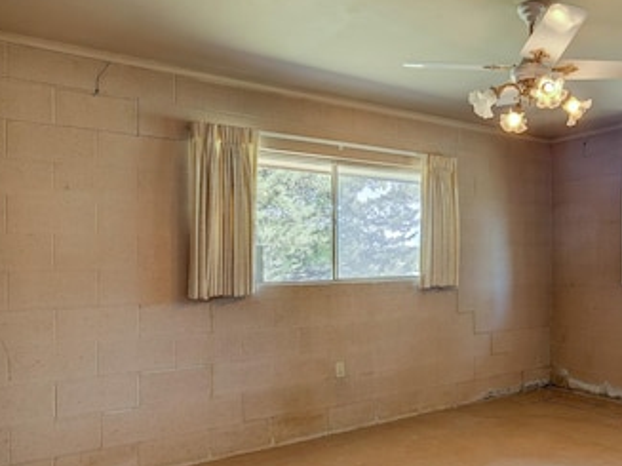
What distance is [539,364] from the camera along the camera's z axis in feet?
17.5

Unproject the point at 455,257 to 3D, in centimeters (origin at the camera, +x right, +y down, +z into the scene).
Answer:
(127, 22, 479)

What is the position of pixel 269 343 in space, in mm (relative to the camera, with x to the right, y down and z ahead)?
(-267, 786, 4121)

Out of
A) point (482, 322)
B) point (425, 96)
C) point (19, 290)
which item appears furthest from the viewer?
point (482, 322)

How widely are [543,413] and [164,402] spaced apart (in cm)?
295

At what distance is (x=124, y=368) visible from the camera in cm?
371

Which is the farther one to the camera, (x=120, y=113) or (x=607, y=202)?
(x=607, y=202)

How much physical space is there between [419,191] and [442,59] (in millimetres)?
1528

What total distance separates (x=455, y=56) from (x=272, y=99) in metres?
1.41

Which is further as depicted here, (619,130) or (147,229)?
(619,130)

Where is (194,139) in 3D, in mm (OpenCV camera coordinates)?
(-696, -584, 3869)

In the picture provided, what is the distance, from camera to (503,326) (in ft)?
17.0

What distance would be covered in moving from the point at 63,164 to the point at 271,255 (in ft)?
4.46

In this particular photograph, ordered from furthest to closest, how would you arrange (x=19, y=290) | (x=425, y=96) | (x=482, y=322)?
1. (x=482, y=322)
2. (x=425, y=96)
3. (x=19, y=290)

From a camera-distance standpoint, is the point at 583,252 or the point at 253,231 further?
the point at 583,252

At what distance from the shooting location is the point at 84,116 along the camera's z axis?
3.69 metres

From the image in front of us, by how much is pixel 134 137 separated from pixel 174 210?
488 mm

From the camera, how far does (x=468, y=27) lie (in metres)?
2.93

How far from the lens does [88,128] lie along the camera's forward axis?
369cm

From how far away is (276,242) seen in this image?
166 inches

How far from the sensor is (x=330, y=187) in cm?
443

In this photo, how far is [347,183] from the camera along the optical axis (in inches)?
177

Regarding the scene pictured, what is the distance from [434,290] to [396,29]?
96.1 inches
